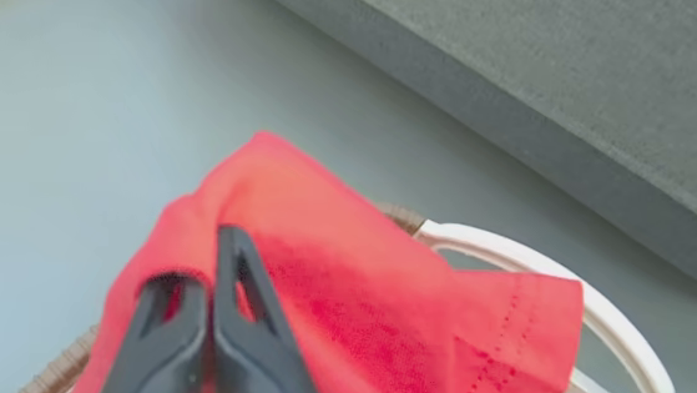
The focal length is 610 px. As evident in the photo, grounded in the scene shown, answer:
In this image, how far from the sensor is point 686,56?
31.0cm

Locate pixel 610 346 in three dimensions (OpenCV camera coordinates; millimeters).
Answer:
(94, 56, 254)

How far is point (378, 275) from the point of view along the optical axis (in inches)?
4.59

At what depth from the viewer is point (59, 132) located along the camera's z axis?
39.5 centimetres

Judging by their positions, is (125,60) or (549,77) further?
(125,60)

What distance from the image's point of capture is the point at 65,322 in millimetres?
332

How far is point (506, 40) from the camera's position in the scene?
351 mm

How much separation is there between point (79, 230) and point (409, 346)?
304mm

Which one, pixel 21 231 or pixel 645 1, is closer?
pixel 645 1

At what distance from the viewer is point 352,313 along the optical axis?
4.53 inches

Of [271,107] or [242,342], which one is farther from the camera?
[271,107]

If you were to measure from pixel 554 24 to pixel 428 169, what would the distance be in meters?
0.152

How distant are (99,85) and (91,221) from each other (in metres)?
0.116

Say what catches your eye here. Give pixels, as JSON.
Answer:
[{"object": "clothing", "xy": [425, 369]}]

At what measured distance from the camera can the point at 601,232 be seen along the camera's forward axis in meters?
0.468

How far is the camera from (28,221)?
1.167ft

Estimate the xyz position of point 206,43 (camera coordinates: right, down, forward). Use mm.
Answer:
(-112, -123, 474)

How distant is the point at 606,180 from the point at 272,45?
0.251 m
